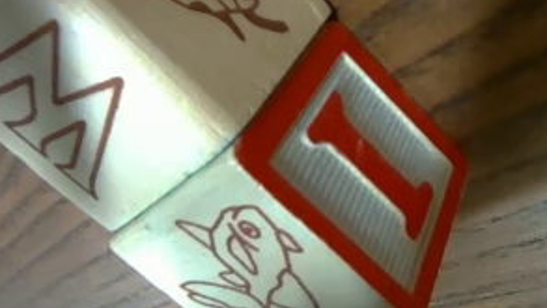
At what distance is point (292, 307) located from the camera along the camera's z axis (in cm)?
8.0

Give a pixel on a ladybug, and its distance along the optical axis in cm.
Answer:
(107, 56), 6.5 cm

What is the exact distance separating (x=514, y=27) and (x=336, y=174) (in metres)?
0.03

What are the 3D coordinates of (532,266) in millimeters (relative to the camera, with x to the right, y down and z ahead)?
(42, 19, 94)

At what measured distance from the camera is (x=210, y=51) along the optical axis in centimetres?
6.9

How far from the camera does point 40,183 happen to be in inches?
5.56

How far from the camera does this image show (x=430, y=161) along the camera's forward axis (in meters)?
0.08

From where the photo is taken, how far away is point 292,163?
0.07 meters

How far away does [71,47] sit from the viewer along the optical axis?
0.214ft

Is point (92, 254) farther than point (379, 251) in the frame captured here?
Yes

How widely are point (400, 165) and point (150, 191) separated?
0.03m

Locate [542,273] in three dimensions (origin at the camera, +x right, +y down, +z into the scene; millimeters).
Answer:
(44, 20, 95)

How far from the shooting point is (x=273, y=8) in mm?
75

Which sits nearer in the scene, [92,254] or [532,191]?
[532,191]

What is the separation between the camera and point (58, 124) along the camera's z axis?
73 millimetres

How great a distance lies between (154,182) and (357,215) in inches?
0.95

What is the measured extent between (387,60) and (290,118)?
0.02 metres
